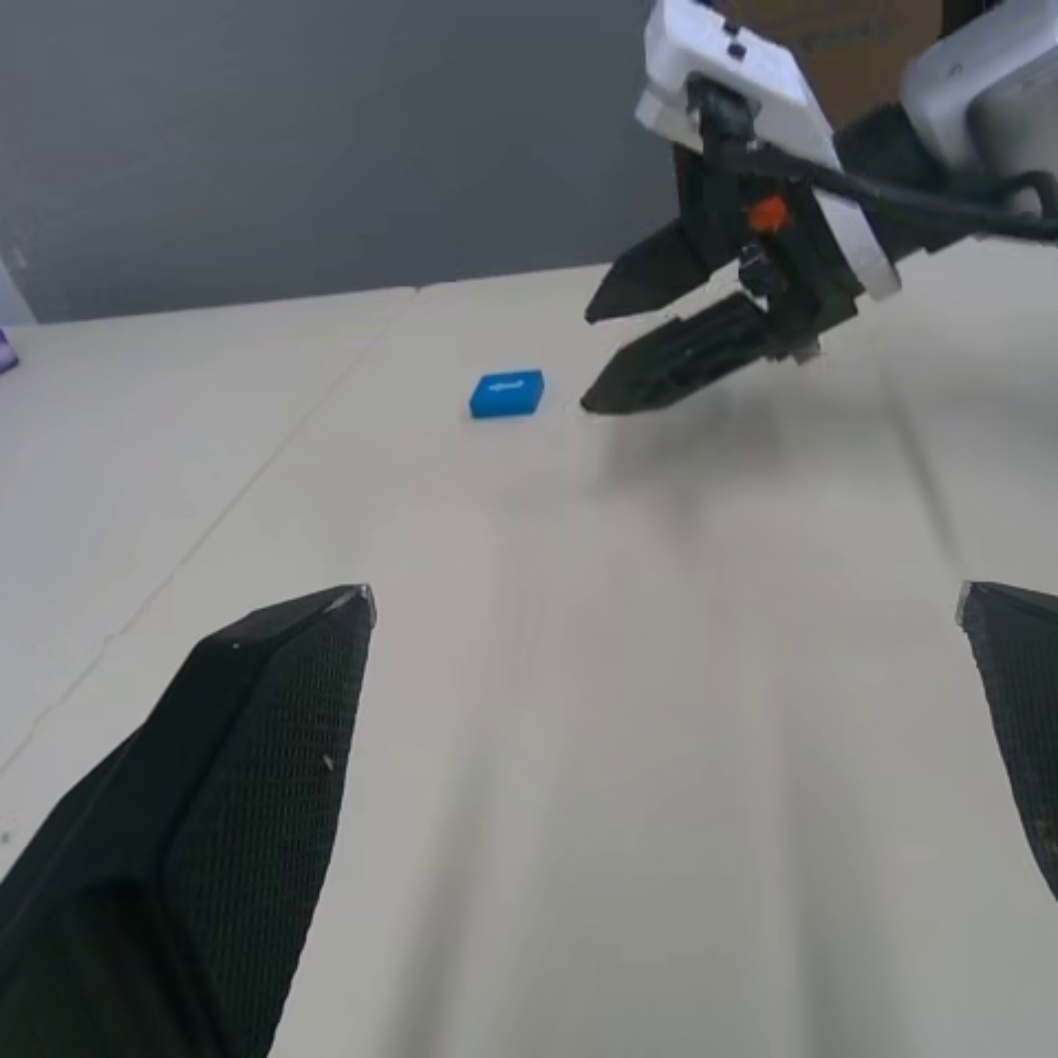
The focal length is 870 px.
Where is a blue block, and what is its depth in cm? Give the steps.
Pixel: (501, 395)
Edges: (472, 396), (542, 392)
Size in pixels = √((542 − 472)² + (396 − 392)²) = 70 px
True size ≈ 3.7 cm
Distance = focal length × true size ÷ size in pixels = 870 × 3.7 ÷ 70 = 46.0 cm
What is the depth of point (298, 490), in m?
0.417
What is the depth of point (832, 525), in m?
0.317
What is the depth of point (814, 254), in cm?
28.4
